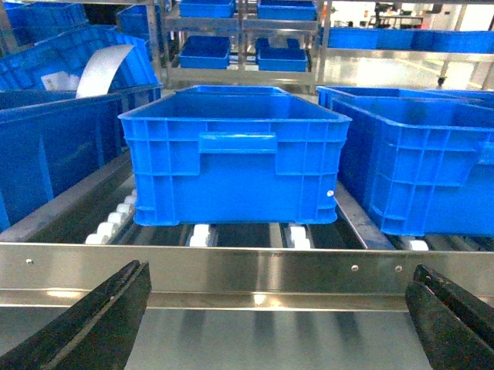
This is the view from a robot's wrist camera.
To reach the big blue crate at (218, 157), the hand has to go left.
For the fingertips to be even with the big blue crate at (218, 157), the arm must advance 0.319 m.
